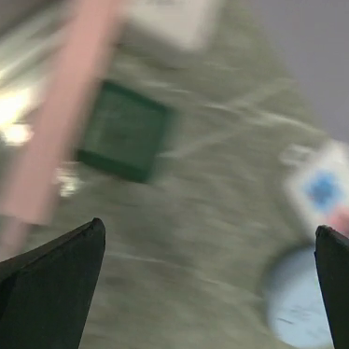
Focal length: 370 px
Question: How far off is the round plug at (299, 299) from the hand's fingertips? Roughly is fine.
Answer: 23 cm

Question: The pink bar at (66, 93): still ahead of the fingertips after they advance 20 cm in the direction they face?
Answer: No

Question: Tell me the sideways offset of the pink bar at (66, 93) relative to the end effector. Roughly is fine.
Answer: 9 cm left

